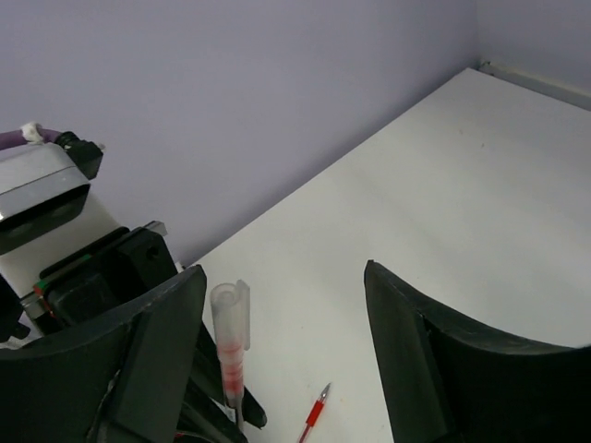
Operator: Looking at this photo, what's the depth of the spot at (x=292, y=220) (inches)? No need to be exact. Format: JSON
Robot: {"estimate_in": 26}
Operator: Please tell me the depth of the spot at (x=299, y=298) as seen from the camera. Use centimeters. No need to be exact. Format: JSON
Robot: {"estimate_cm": 55}
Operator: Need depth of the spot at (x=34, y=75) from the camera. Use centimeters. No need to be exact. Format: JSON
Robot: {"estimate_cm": 46}
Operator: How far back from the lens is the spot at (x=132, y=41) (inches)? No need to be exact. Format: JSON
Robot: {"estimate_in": 19}
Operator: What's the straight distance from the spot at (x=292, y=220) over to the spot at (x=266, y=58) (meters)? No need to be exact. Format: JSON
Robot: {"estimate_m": 0.27}
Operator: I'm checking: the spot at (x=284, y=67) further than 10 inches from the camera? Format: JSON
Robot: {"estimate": true}
